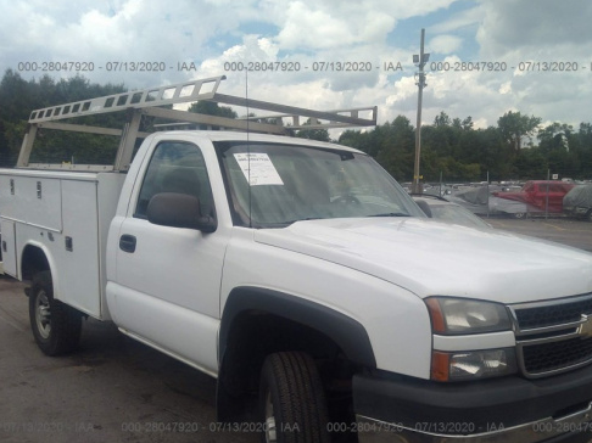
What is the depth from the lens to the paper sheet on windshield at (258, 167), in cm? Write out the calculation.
Opposite edges: (233, 153), (283, 184)
Actual span across the view ≈ 36.9 cm
Span in pixels = √((283 - 233)² + (184 - 153)²) = 59 px
Focal length ≈ 610 px
Depth = focal length · actual span / span in pixels = 610 · 36.9 / 59 = 381.5 cm
